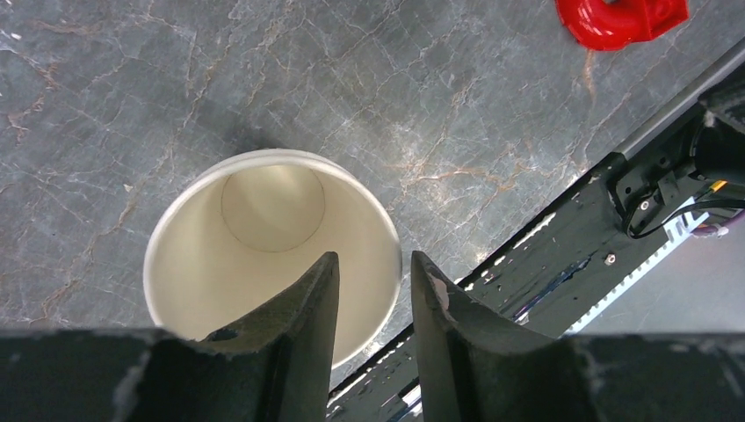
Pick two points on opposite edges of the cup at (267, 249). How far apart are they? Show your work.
True span ≈ 8.8 cm
Opposite edges: (156, 228), (400, 275)
Span in the image = √((400 - 156)² + (275 - 228)²) = 248 px
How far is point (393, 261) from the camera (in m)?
0.15
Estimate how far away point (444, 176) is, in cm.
28.1
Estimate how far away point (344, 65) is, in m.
0.24
